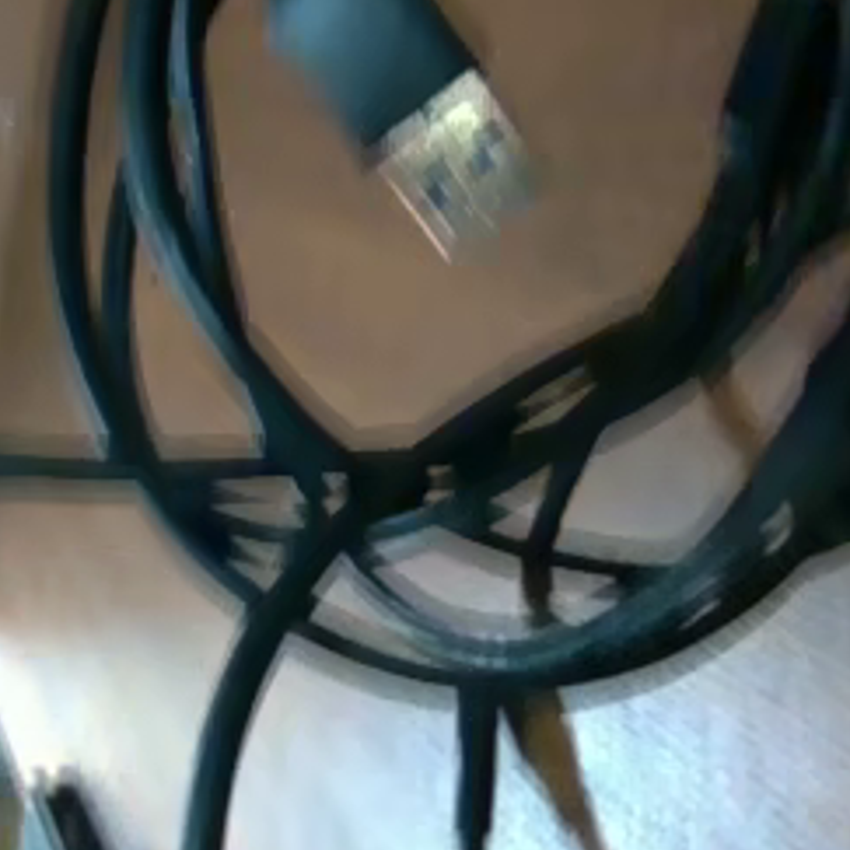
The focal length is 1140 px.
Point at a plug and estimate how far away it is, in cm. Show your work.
Location: (365, 33)
Edges: (347, 127), (464, 44)
Size in the image = √((464 - 347)² + (127 - 44)²) = 143 px
Actual size ≈ 1.6 cm
Depth = focal length × actual size / size in the image = 1140 × 1.6 / 143 = 12.8 cm
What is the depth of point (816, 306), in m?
0.213
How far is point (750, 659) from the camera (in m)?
0.220
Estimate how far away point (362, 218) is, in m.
0.371
